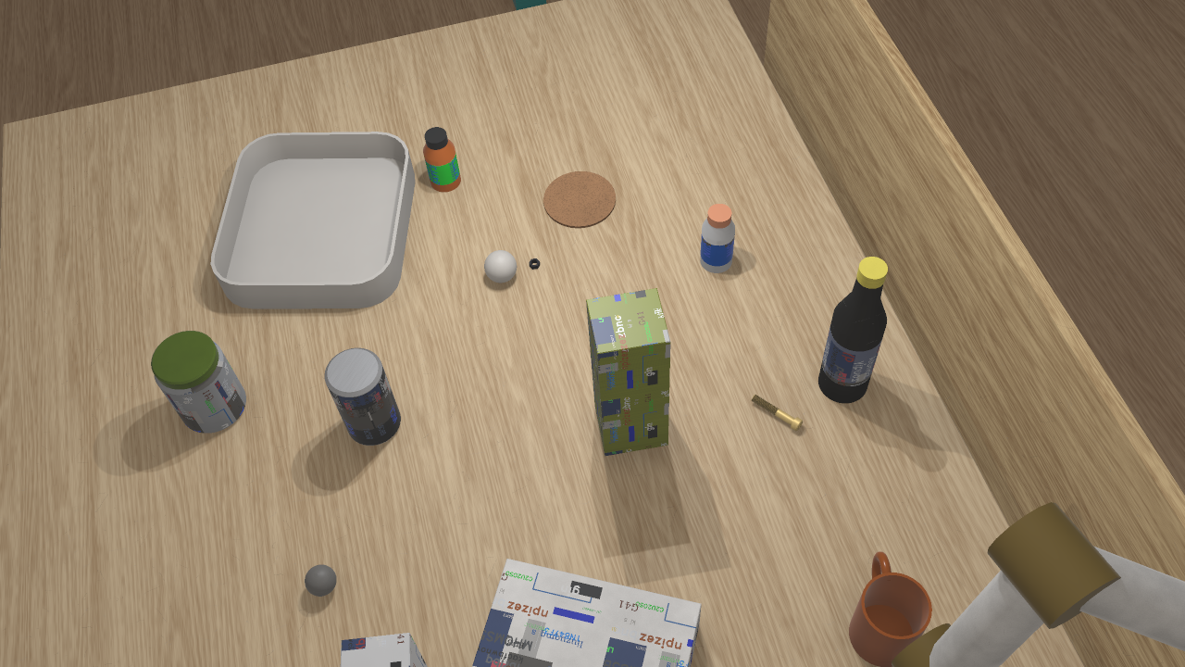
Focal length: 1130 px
the ball seen at (320, 580) depth (from camera) ... 1.2 metres.
viewer distance to the bolt seen at (779, 412) ... 1.3 metres.
the bin seen at (316, 220) depth ... 1.6 metres.
true distance the bolt seen at (779, 412) to the ball seen at (320, 580) ... 0.6 metres.
the jar seen at (198, 382) depth value ... 1.3 metres.
more remote of the spot at pixel (318, 631) and the spot at pixel (1066, 588) ... The spot at pixel (318, 631).
